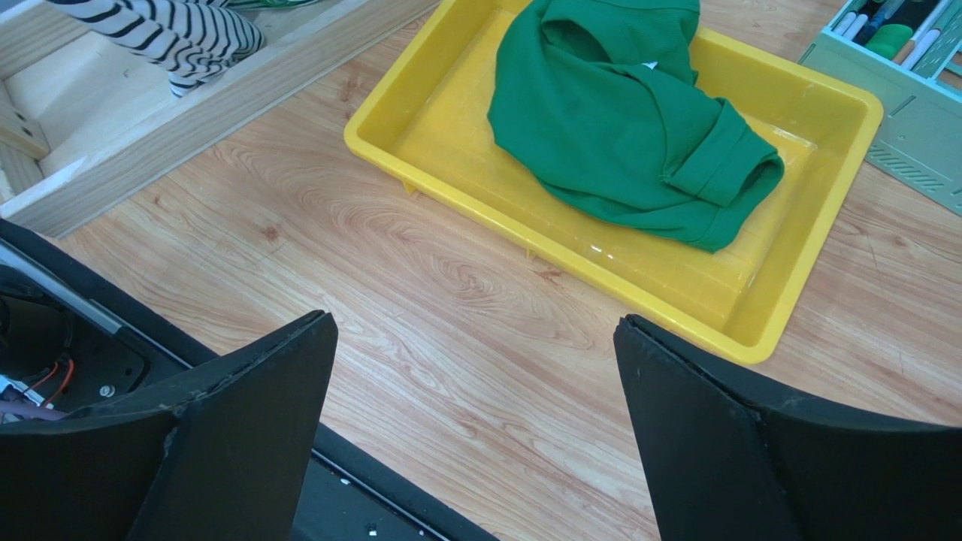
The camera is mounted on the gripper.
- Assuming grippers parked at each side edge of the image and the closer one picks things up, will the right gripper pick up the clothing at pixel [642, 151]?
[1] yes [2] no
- [1]
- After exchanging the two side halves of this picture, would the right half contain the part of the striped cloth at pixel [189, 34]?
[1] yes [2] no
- [1]
